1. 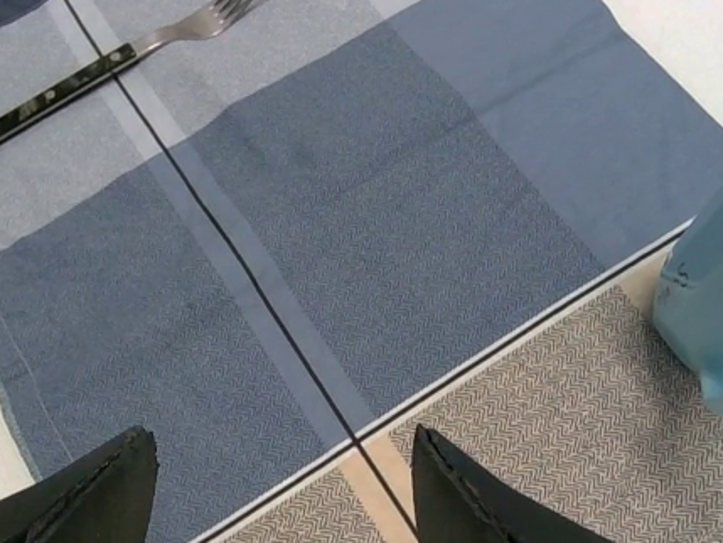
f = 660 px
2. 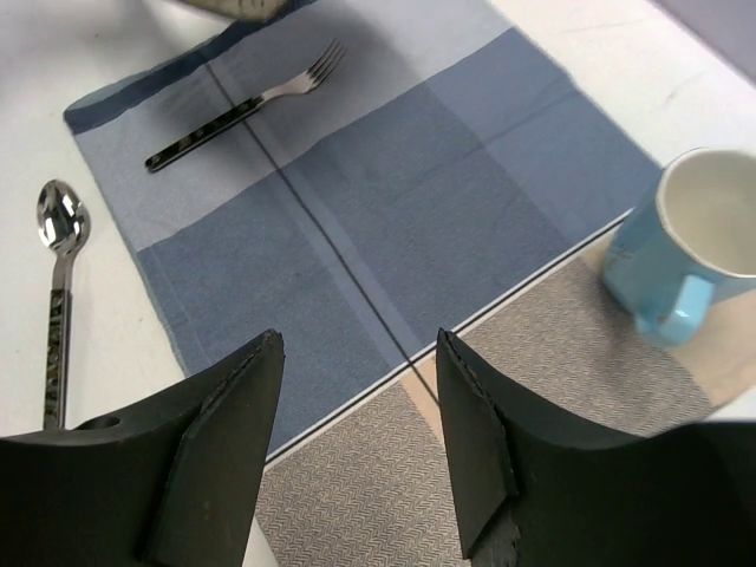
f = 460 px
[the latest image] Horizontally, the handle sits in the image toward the left.
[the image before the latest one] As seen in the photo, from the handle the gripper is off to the right.
